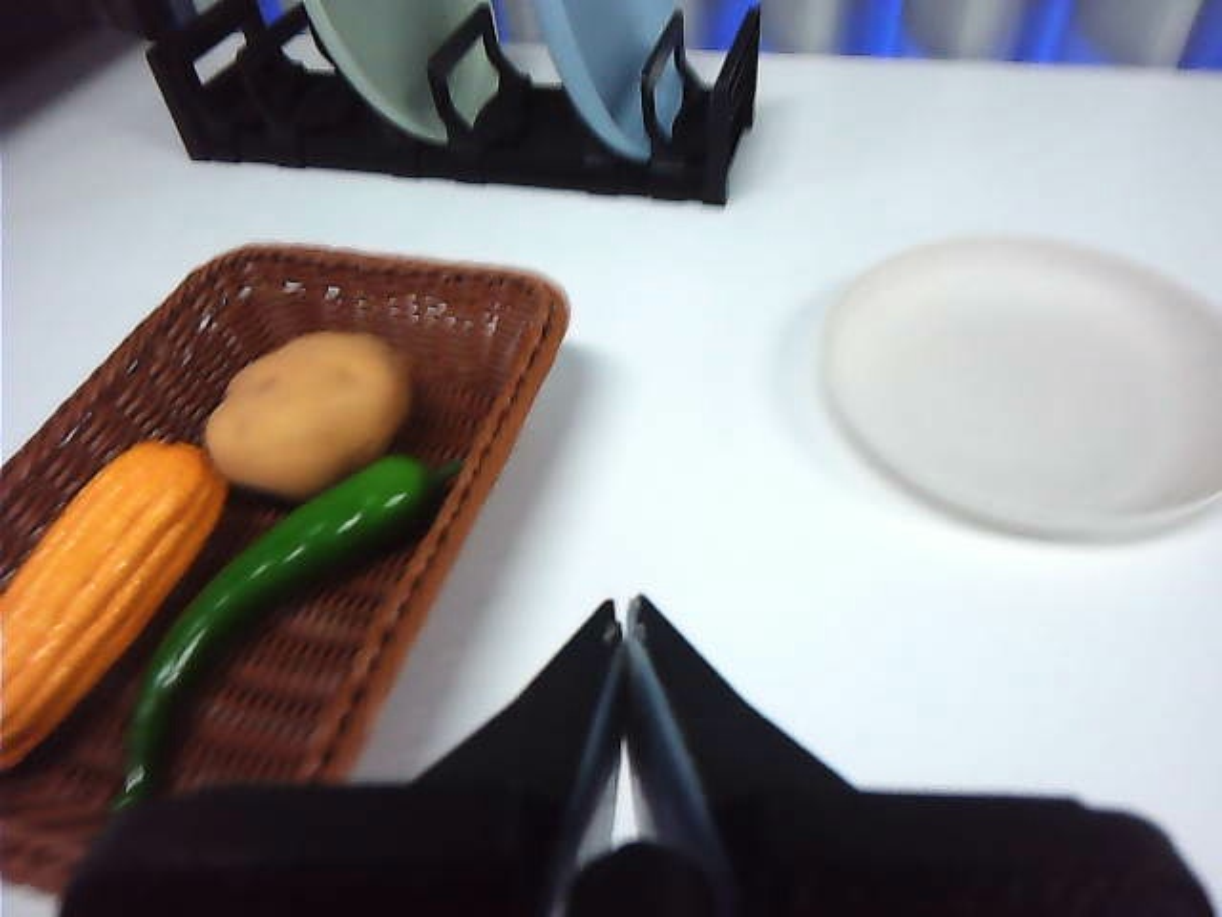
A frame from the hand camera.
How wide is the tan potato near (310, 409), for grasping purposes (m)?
0.063 m
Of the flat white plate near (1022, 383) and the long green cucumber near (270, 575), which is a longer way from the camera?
the flat white plate
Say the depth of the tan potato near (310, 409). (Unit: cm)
34.6 cm
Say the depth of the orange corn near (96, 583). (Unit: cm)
30.7 cm
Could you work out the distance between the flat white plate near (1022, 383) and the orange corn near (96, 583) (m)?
0.413 m
